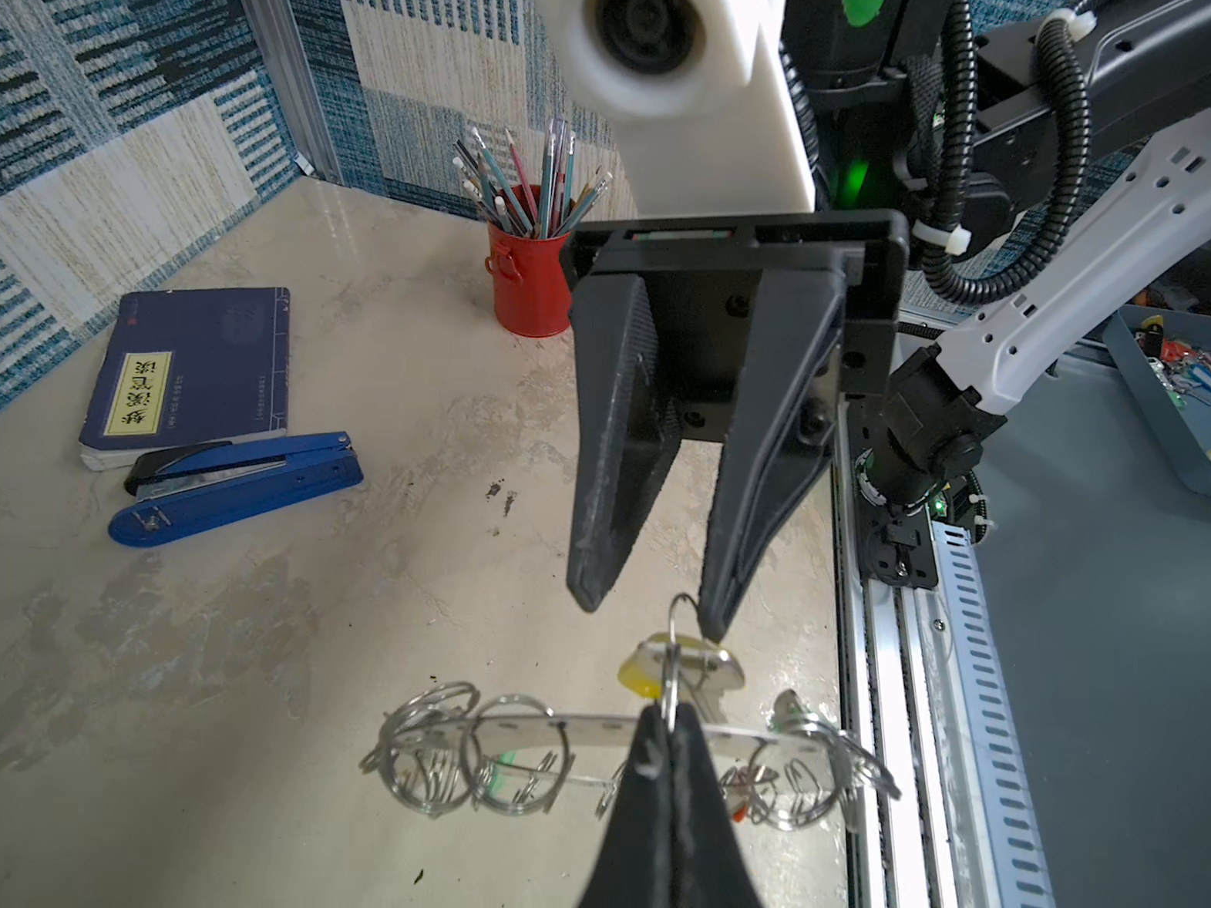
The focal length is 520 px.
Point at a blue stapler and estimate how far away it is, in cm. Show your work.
Position in the image: (209, 485)
Edge pixels: (216, 442), (240, 519)
Span in the image = sqrt((240 - 216)^2 + (519 - 442)^2) = 81 px
Physical span: about 6.0 cm
Depth = focal length * physical span / span in the image = 520 * 6.0 / 81 = 38.5 cm
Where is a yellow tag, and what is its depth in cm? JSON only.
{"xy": [136, 408], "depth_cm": 42.5}
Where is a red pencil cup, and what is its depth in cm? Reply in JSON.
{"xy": [533, 296], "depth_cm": 53.7}
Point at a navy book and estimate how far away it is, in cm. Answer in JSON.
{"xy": [193, 376], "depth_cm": 45.8}
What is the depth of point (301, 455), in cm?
41.3
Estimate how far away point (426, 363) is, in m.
0.528
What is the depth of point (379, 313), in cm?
55.8
